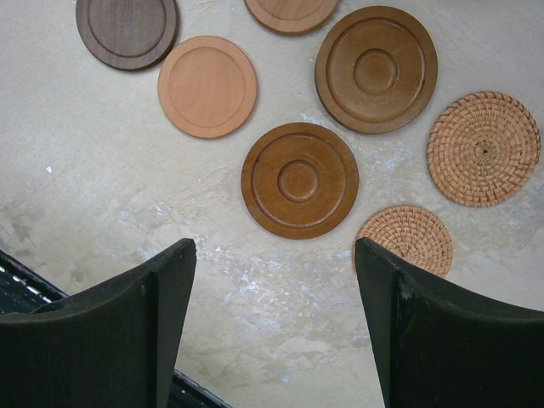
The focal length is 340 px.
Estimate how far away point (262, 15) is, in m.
0.292
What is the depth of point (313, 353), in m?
0.349
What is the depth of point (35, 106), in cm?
30.8
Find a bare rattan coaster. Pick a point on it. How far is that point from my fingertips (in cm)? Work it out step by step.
Where the fingertips would meet: pixel (275, 244), depth ≈ 15.0 cm
Bare rattan coaster: pixel (484, 142), depth ≈ 31.4 cm
Ahead = object depth − fingertip depth = 31.4 − 15.0 = 16.4 cm
Right of the fingertips ≈ 19.8 cm
Down from the fingertips ≈ -7.9 cm
Total distance = √(ahead² + right² + down²) = √(16.4² + 19.8² + (-7.9)²) = 26.9 cm
